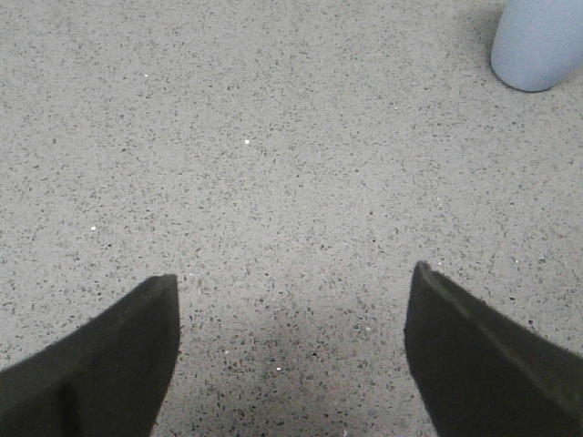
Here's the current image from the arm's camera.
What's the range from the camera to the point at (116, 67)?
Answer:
The camera is separated from the point at (116, 67) by 34.4 cm.
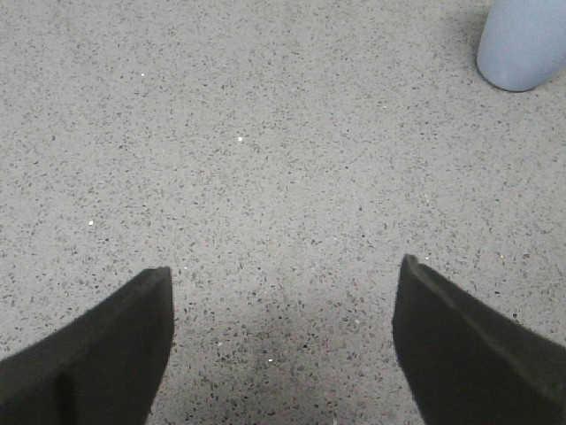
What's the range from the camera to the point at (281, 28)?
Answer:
The camera is separated from the point at (281, 28) by 37.0 cm.
